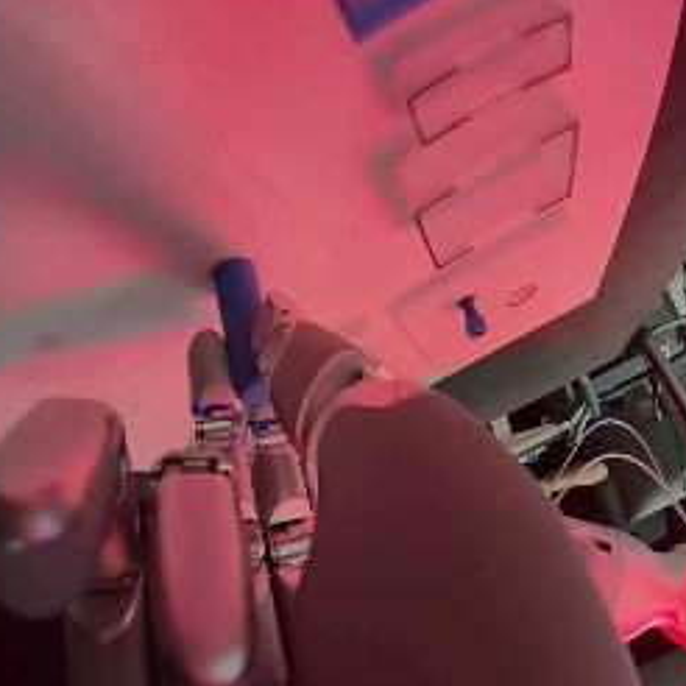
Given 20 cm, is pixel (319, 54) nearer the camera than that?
Yes

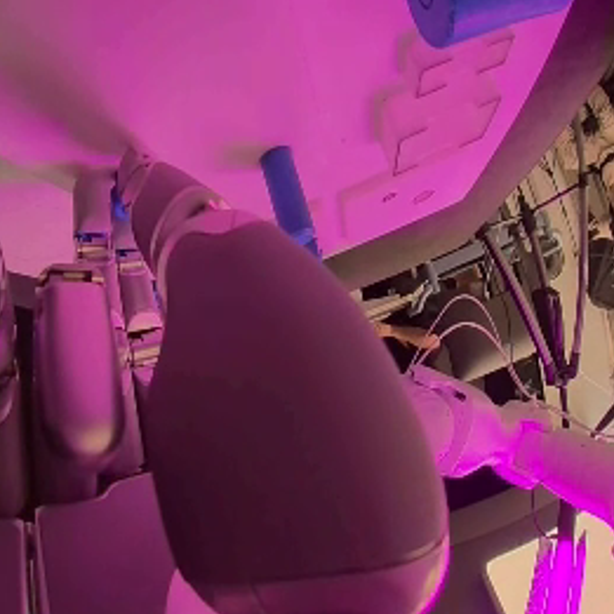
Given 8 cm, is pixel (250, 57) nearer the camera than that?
No

